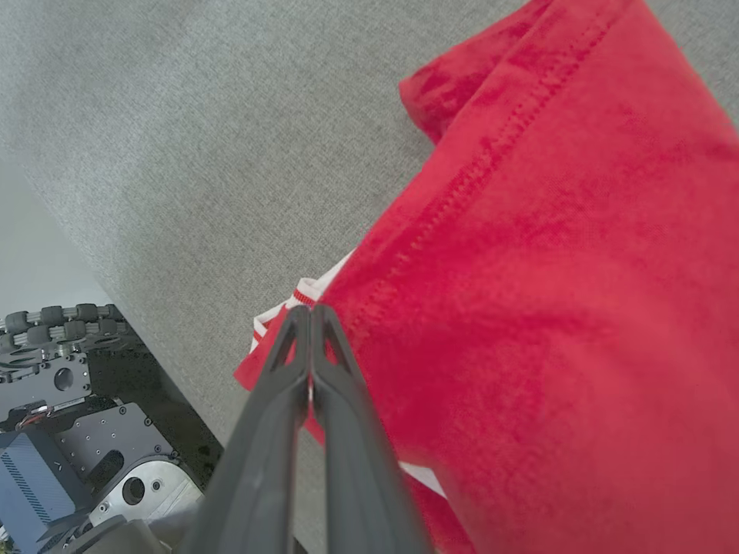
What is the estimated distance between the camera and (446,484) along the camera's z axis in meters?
0.129

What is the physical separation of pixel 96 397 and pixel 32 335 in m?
0.091

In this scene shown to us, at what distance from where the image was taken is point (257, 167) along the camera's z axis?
0.555 ft

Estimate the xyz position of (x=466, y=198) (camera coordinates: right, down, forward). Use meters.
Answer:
(0.034, -0.027, 0.137)

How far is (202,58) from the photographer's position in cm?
18.0

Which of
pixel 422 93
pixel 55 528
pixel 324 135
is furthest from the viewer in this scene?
pixel 55 528

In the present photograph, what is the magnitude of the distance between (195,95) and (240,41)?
0.113ft

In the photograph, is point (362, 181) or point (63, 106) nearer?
point (362, 181)

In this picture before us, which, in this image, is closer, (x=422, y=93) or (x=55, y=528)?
(x=422, y=93)

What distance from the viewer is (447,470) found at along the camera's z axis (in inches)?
5.09

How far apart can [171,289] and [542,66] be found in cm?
18.2

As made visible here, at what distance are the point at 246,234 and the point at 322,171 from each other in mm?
44

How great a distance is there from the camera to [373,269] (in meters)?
0.131

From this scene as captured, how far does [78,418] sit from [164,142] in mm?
371

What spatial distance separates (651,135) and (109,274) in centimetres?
24.5

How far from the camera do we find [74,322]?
14.56 inches

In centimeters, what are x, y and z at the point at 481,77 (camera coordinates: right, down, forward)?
(4.0, -7.2, 14.0)

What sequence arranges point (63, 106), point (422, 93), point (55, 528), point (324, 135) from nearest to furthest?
point (422, 93) < point (324, 135) < point (63, 106) < point (55, 528)

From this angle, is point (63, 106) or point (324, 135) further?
point (63, 106)

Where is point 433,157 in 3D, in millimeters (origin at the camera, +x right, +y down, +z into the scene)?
(22, -42, 136)

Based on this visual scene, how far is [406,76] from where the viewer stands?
16.4 cm

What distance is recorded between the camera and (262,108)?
6.74 inches

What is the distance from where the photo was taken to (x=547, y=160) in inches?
5.47
